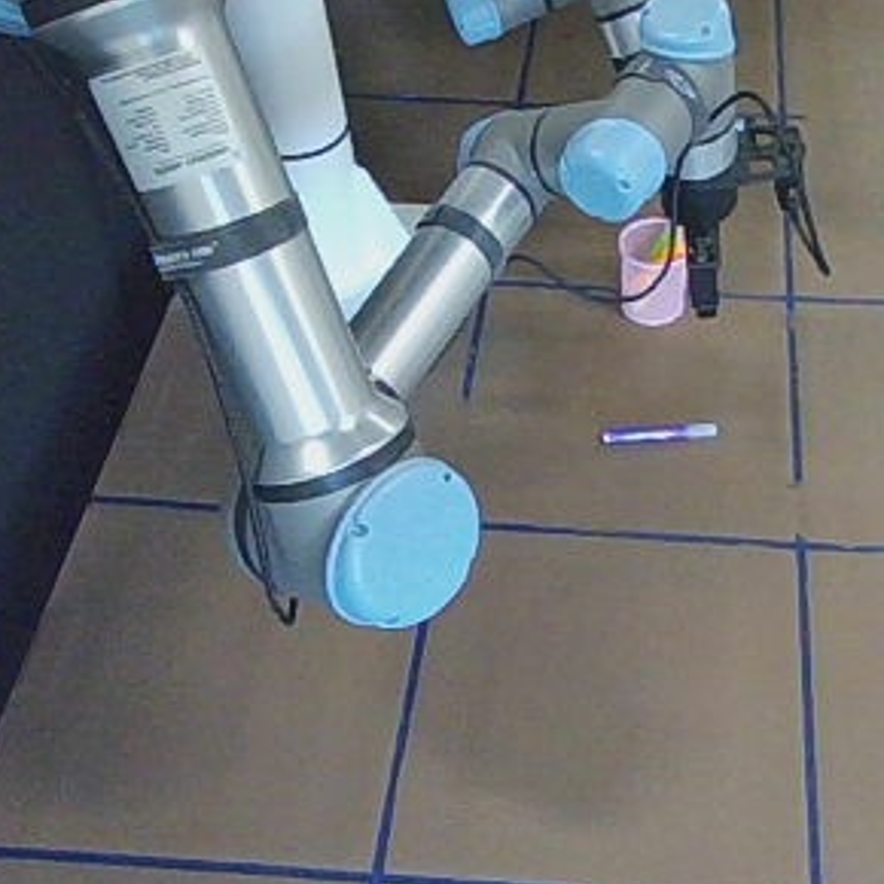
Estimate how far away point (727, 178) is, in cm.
101.9
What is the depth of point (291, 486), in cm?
71.2
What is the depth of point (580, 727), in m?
1.11
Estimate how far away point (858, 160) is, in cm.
163.7
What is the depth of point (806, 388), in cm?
138.0
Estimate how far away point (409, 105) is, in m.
1.70
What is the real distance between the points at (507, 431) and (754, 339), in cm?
34.2
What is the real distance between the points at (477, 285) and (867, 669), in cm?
54.8
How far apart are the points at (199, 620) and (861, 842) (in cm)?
70.5
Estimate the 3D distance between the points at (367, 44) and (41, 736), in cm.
123.0
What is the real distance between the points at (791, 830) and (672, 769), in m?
0.12
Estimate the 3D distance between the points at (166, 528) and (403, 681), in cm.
34.1
